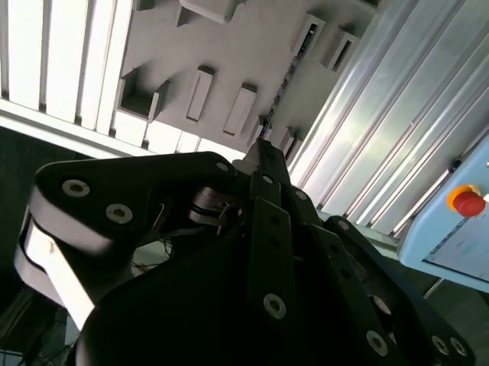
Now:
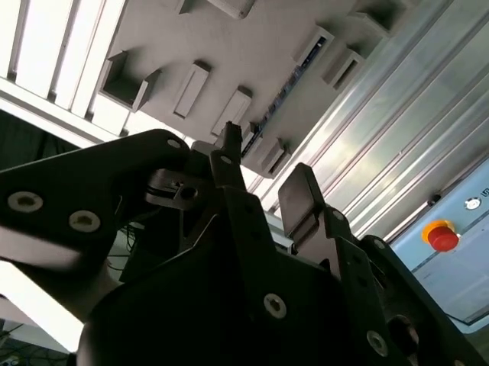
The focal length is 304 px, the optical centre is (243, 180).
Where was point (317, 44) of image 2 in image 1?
[309, 31]
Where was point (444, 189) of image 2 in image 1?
[464, 153]
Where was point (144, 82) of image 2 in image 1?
[156, 94]
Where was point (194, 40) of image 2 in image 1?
[195, 48]
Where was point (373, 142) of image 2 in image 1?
[383, 116]
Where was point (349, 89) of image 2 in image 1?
[349, 70]
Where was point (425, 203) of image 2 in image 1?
[447, 171]
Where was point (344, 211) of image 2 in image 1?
[364, 190]
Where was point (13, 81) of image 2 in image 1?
[44, 112]
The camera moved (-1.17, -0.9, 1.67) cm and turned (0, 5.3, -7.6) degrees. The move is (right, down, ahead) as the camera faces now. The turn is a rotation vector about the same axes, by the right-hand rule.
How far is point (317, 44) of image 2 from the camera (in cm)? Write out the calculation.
Match in image 1: (309, 31)
Lens distortion: small
With the camera's turn undone = (309, 31) rotated by (0, -5.3, 7.6) degrees = (299, 42)
Disparity in x = 299 - 317 = -18 px
Pixels from centre = 299 - 243 = 56 px
Depth = (focal length * move right - pixels from centre * move ahead) / disparity = (304 * (-1.17) - 56 * 1.67) / (-18) = (-355.68 - 93.52) / (-18) = -449.2 / (-18) = 25.0 cm
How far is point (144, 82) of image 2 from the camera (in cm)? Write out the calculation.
Match in image 1: (156, 94)
Lens distortion: small
With the camera's turn undone = (156, 94) rotated by (0, -5.3, 7.6) degrees = (137, 78)
Disparity in x = 137 - 144 = -7 px, too small to triangulate
Depth by eye ≈ 26.0 cm
